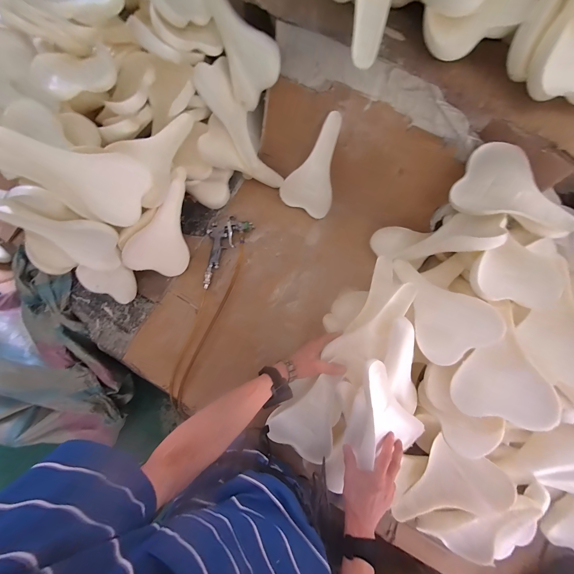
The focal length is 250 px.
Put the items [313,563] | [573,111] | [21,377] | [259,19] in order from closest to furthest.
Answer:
[313,563] < [573,111] < [259,19] < [21,377]

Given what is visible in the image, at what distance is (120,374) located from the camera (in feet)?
3.218

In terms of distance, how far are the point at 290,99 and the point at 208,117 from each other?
0.771 ft

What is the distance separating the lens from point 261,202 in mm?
801

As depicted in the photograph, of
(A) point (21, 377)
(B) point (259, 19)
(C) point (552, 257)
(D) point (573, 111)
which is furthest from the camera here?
(A) point (21, 377)

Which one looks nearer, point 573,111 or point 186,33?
point 573,111

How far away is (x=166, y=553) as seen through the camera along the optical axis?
216mm

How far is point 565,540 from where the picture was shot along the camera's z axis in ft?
2.005

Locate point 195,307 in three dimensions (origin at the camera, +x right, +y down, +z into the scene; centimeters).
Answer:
(-26.2, 6.0, 71.6)

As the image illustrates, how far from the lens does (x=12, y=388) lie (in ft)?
3.462

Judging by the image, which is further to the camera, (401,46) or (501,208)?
(501,208)

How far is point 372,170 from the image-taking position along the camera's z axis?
693 mm

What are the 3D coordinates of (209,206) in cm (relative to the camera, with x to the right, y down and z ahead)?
(-23.8, -24.8, 77.5)

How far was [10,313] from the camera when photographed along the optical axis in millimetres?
1133

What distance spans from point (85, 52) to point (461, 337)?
1.077m

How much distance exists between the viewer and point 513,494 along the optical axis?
19.96 inches

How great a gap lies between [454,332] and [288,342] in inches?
15.64

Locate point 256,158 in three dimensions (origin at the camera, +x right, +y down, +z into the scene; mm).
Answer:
(-92, -389, 757)

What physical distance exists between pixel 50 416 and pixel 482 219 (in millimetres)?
1727

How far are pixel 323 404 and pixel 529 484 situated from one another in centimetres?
46.0

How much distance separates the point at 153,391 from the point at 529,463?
145.7cm

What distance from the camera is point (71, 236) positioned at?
59.6 centimetres

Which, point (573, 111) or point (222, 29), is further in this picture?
point (222, 29)
